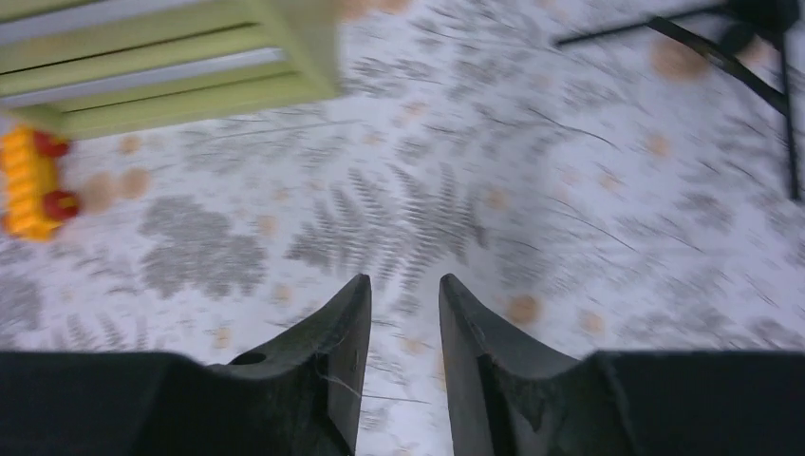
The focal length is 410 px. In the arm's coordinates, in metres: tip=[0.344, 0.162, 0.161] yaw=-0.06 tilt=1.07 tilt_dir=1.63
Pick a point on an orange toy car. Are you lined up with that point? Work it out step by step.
Orange toy car: at (40, 204)
Spot straight below the gripper: (452, 296)
Gap right in the picture ~ -0.353 m
Gap up in the picture ~ 0.080 m
Picture right, in the arm's axes = (cos(yaw), sin(yaw)) = (cos(-0.06), sin(-0.06)) = (0.998, -0.060)
Picture up, in the arm's axes = (-sin(yaw), cos(yaw)) = (0.060, 0.998)
Move = gap right * picture right + gap up * picture up = -0.353 * (0.998, -0.060) + 0.080 * (0.060, 0.998) = (-0.347, 0.101) m
Target = tip + move = (0.344, 0.162) + (-0.347, 0.101) = (-0.003, 0.263) m
Distance to move = sqrt((-0.347)**2 + 0.101**2) = 0.361 m
Lined up (within 0.02 m)? 0.361 >= 0.02, so no
